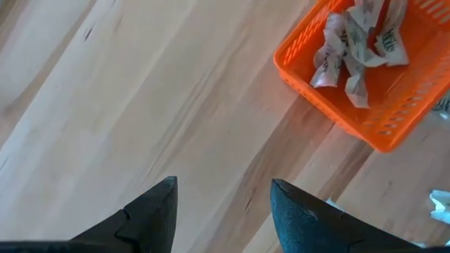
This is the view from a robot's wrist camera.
Input: Report fingertip-to-orange bin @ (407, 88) range.
Output: 21.4 cm
